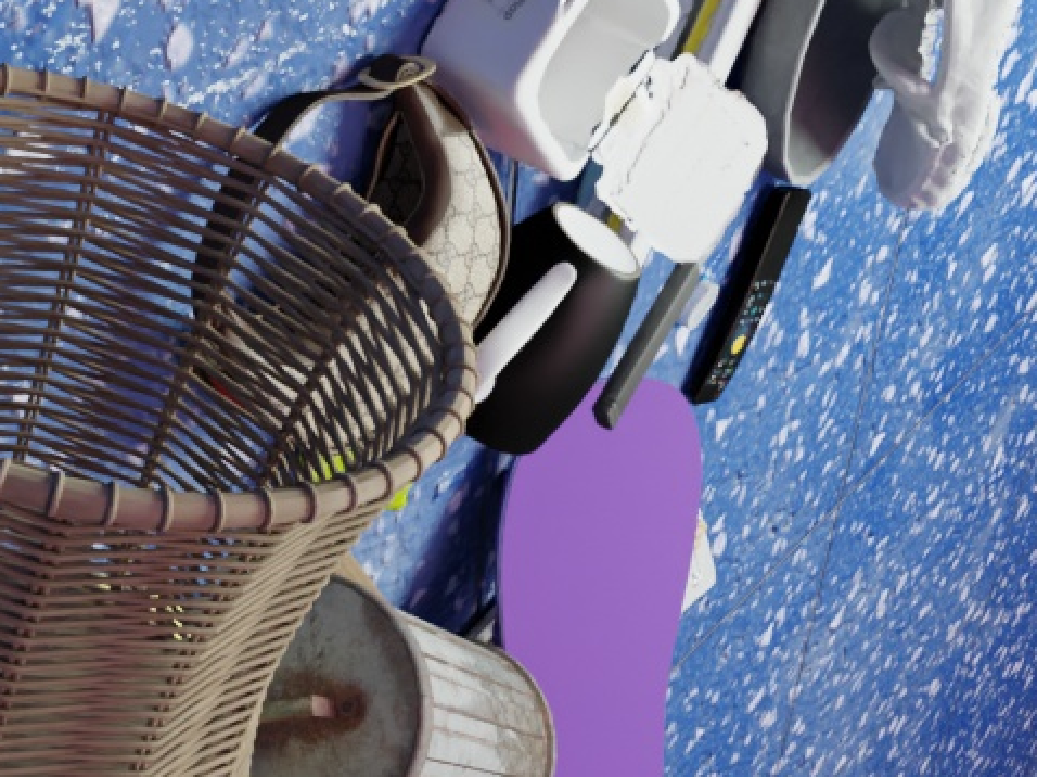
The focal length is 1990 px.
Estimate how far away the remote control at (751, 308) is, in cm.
125.1
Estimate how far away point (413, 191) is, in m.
0.792
